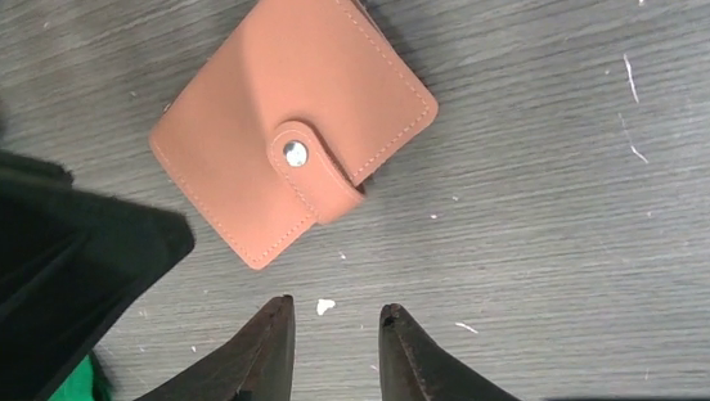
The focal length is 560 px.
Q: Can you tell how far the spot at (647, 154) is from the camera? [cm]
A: 19.8 cm
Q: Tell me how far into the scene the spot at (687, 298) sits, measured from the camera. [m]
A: 0.205 m
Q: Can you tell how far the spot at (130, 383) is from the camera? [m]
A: 0.308 m
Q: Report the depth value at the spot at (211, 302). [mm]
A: 275 mm
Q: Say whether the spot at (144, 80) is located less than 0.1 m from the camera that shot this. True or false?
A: False
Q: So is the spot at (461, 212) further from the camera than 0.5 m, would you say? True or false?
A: False
